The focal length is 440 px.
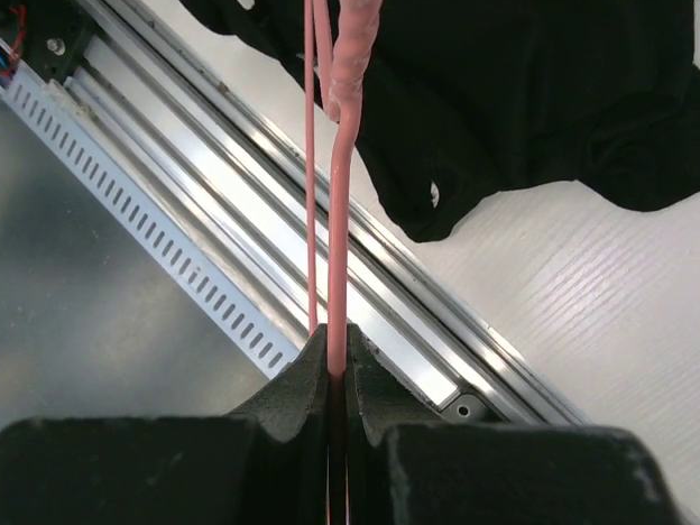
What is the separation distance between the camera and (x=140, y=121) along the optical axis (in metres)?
0.36

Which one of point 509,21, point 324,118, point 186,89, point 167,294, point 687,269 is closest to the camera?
point 509,21

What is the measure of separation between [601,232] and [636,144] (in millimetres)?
55

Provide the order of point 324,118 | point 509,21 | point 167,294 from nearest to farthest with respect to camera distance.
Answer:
point 509,21
point 324,118
point 167,294

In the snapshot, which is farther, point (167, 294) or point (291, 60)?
point (167, 294)

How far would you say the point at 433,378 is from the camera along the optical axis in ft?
1.04

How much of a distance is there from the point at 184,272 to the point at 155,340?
7.5 cm

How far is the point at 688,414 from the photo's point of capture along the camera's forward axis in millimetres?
268

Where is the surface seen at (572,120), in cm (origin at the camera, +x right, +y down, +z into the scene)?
(12.4, -7.9, 24.4)

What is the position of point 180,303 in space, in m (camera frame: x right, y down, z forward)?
(-0.147, 0.035, 0.378)

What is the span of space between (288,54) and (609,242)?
0.23 m

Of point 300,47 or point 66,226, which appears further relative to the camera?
point 66,226

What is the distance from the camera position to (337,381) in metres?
0.10

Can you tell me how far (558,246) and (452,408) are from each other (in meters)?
0.13

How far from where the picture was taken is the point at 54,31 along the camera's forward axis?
0.37 metres

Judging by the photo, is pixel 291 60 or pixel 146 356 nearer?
pixel 291 60

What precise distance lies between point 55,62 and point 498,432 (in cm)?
46.6

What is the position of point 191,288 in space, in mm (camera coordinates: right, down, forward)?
(-135, 22, 372)

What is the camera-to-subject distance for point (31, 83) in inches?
15.44

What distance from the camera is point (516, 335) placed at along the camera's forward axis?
0.968ft

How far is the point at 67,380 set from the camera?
1.435 feet

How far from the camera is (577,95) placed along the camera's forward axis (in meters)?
0.24

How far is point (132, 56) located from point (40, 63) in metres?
0.09
